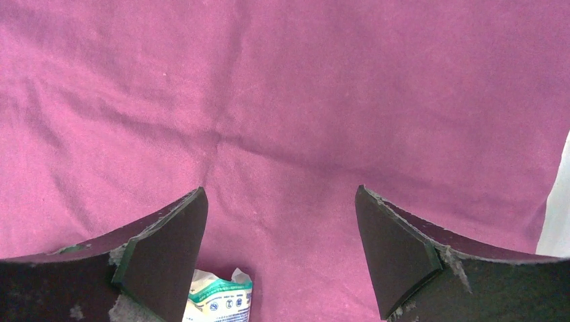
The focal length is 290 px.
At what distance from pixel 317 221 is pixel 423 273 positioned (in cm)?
13.6

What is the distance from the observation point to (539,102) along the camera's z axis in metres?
0.198

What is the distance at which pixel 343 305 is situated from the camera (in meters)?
0.220

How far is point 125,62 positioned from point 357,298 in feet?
0.794

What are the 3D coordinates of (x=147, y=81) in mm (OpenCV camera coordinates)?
(-97, -57, 206)

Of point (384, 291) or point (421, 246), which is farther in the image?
point (384, 291)

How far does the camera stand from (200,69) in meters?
0.203

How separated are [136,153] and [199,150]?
0.156 feet

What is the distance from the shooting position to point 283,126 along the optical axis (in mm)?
206

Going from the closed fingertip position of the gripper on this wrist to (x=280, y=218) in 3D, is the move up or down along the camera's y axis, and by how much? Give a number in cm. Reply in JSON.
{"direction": "down", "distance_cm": 2.5}

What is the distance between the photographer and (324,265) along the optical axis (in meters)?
0.217

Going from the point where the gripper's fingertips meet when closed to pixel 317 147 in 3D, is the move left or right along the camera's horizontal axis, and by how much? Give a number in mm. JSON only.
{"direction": "right", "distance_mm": 26}

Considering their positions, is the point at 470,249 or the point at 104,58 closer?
the point at 470,249

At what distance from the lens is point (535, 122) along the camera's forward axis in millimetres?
199

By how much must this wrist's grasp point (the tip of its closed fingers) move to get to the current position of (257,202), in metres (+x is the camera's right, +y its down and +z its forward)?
(-0.018, 0.013, 0.063)

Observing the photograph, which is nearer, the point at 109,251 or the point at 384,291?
the point at 109,251

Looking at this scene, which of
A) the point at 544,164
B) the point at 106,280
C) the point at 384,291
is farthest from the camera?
the point at 544,164

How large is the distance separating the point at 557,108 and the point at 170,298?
0.857ft

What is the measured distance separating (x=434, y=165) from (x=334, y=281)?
11.2 centimetres

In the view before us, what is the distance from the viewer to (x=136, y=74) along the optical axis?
0.673ft

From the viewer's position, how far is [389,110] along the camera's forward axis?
202mm

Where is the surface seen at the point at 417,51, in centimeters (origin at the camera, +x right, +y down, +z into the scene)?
(9.1, -7.5, 19.7)

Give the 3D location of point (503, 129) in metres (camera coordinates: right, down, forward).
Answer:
(0.153, -0.023, 0.201)

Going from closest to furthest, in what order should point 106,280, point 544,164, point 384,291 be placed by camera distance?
point 106,280, point 384,291, point 544,164

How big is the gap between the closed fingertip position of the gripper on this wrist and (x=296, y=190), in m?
0.062

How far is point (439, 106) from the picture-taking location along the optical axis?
0.200 metres

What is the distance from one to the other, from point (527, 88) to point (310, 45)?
0.152 meters
